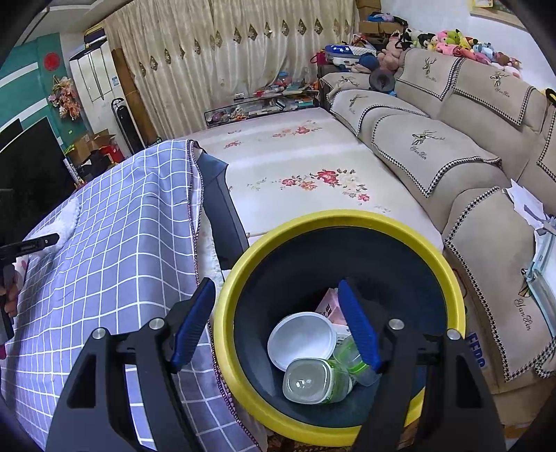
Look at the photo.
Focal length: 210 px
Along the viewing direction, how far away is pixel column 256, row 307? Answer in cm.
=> 21.7
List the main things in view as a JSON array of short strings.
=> ["checked cloth", "round bin", "sofa", "curtain", "stuffed toys", "floral-patterned white surface", "cardboard boxes", "gripper fingers"]
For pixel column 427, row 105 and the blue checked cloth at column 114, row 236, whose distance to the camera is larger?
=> pixel column 427, row 105
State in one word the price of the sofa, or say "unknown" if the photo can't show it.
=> Unknown
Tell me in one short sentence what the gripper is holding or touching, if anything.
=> The gripper doesn't appear to be holding anything.
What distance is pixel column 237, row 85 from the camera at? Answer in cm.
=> 215.3
